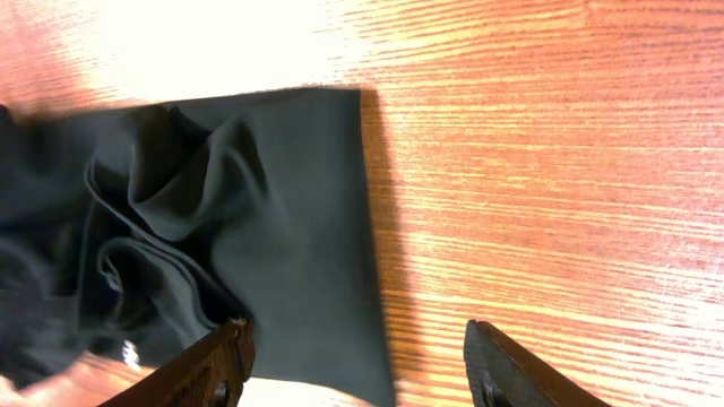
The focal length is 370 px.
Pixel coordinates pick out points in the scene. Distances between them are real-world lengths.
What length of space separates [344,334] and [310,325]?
0.85 inches

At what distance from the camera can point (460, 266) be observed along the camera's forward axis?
18.7 centimetres

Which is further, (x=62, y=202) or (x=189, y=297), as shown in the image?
(x=62, y=202)

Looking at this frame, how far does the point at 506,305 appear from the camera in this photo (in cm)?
18.2

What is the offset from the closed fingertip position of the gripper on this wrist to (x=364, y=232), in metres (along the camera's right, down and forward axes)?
(0.004, -0.019, 0.105)

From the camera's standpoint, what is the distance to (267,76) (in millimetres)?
203

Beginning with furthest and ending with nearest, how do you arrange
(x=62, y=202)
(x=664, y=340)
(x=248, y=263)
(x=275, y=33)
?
(x=62, y=202), (x=248, y=263), (x=275, y=33), (x=664, y=340)

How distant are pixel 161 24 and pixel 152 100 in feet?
0.155

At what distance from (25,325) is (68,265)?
99 mm

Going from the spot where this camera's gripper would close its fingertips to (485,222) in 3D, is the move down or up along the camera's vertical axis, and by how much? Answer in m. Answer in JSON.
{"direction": "up", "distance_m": 0.025}

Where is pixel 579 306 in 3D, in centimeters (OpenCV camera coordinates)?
(10.3, 4.9, 17.0)

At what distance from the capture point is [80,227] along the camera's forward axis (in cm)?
29.2

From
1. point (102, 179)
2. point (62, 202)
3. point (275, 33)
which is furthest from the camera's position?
point (62, 202)

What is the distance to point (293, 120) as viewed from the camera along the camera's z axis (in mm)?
197

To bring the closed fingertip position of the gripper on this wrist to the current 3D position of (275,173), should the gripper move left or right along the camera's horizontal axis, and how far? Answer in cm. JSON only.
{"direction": "left", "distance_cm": 4.7}

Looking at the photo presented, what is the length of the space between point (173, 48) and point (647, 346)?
0.970ft

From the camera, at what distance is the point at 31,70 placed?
0.277 meters

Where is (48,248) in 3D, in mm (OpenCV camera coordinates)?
(-259, 38, 302)

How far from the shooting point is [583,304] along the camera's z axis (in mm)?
169

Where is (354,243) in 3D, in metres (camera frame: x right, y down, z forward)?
(-0.002, 0.023, 0.202)

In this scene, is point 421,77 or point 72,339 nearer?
point 421,77

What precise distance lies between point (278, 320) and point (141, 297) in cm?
12.4

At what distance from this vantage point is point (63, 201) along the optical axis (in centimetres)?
29.2

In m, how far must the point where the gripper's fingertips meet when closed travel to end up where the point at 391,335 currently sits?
0.125

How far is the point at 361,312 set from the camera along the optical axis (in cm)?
20.9

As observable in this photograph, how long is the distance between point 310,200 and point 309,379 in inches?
4.78

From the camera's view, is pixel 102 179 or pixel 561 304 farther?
pixel 102 179
